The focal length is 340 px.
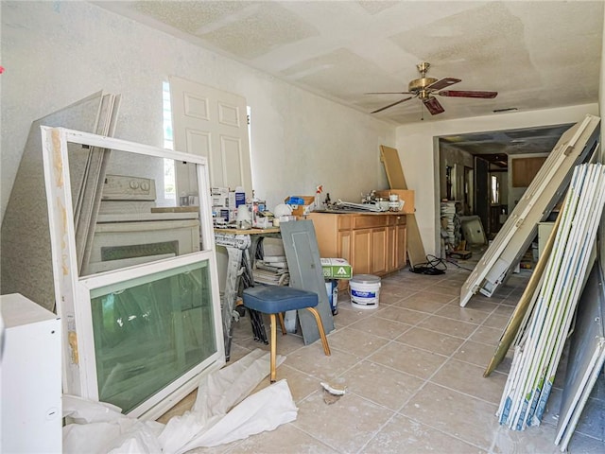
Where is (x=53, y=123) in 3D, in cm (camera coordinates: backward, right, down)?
(-203, -147, -61)

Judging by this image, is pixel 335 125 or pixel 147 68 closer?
pixel 147 68

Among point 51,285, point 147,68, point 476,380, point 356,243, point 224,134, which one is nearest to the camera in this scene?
point 51,285

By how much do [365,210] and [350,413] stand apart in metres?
2.93

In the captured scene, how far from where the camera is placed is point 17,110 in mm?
2023

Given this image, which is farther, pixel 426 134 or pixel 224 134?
pixel 426 134

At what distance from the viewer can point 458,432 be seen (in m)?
1.64

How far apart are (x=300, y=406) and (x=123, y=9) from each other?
2809 millimetres

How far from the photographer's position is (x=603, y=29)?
2.36m

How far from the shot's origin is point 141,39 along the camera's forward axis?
102 inches

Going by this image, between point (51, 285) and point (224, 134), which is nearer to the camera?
point (51, 285)

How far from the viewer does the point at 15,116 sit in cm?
201

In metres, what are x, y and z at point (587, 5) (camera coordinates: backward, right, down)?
(-2.32, 1.93, -1.50)

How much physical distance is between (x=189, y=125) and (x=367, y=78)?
2010mm

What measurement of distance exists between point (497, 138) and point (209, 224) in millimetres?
6137

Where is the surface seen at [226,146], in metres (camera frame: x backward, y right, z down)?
(-3.20, -0.71, -0.75)

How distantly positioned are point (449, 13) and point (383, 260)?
2997 mm

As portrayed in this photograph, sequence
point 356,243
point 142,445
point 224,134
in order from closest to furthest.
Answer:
point 142,445, point 224,134, point 356,243

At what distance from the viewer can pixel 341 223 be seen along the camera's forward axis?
12.7ft

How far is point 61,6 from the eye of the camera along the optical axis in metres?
2.19

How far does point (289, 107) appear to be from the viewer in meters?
3.94

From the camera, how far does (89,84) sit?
91.9 inches

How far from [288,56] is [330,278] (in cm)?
209
